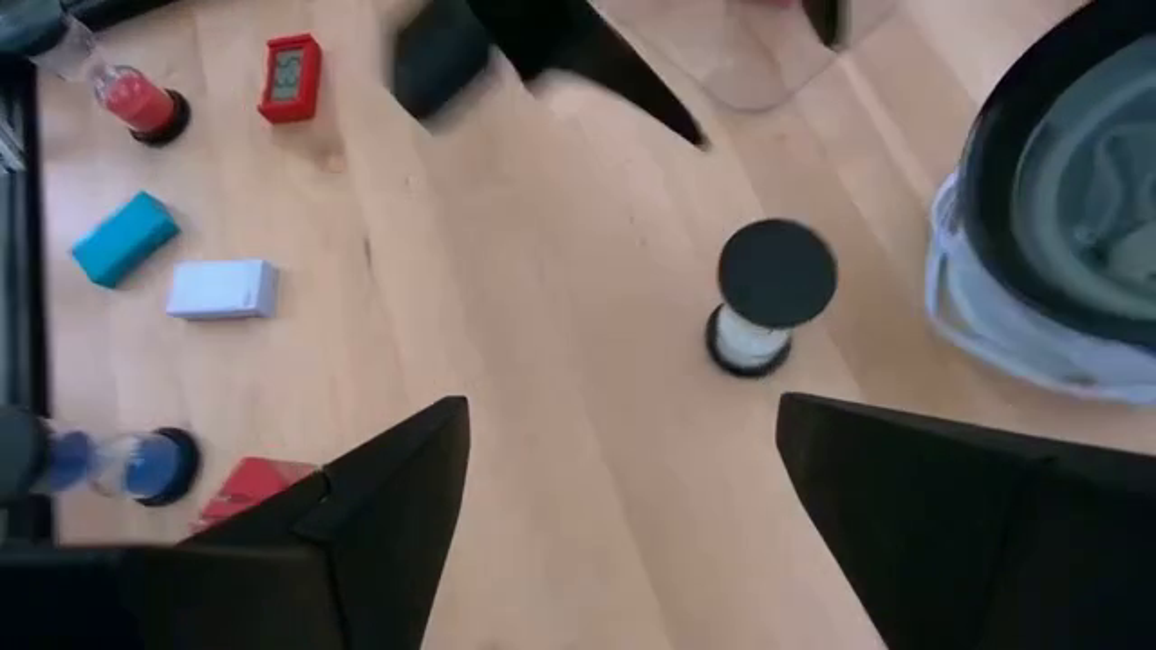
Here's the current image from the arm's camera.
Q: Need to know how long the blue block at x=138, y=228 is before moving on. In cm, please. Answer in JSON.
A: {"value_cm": 6}
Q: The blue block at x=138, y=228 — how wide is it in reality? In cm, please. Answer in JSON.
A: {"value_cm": 4}
